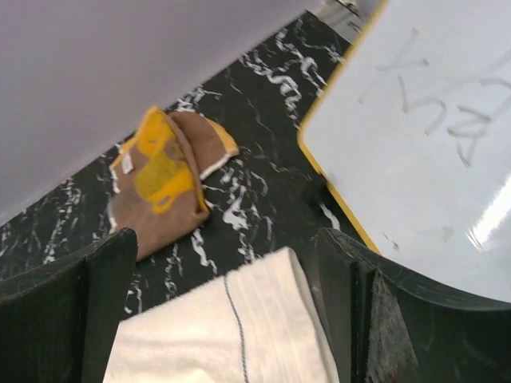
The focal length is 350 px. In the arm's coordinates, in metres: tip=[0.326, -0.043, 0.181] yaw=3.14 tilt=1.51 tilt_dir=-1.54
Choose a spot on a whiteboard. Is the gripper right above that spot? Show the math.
Whiteboard: pixel (440, 139)
Where the gripper would land: (338, 329)
Gap right in the image ≈ 0.111 m
Gap up in the image ≈ 0.094 m
Image right, in the arm's axes = (cos(yaw), sin(yaw)) = (cos(3.14), sin(3.14)) = (-1.000, 0.002)
Image up, in the arm's axes = (-sin(yaw), cos(yaw)) = (-0.002, -1.000)
Move = gap right × image right + gap up × image up = 0.111 × (-1.000, 0.002) + 0.094 × (-0.002, -1.000) = (-0.111, -0.094) m
Goal = tip + move = (0.326, -0.043) + (-0.111, -0.094) = (0.215, -0.137) m
Length of the move = √((-0.111)² + (-0.094)²) = 0.145 m
Lined up (within 0.02 m)? 0.145 ≥ 0.02, so no
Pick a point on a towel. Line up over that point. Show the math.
Towel: pixel (235, 333)
Where the gripper would land: (338, 329)
Gap right in the image ≈ -0.094 m
Gap up in the image ≈ 0.009 m
Image right, in the arm's axes = (cos(yaw), sin(yaw)) = (cos(3.14), sin(3.14)) = (-1.000, 0.002)
Image up, in the arm's axes = (-sin(yaw), cos(yaw)) = (-0.002, -1.000)
Move = gap right × image right + gap up × image up = -0.094 × (-1.000, 0.002) + 0.009 × (-0.002, -1.000) = (0.094, -0.009) m
Goal = tip + move = (0.326, -0.043) + (0.094, -0.009) = (0.420, -0.052) m
Length of the move = √(0.094² + (-0.009)²) = 0.094 m
Lined up already (within 0.02 m)? 0.094 ≥ 0.02, so no
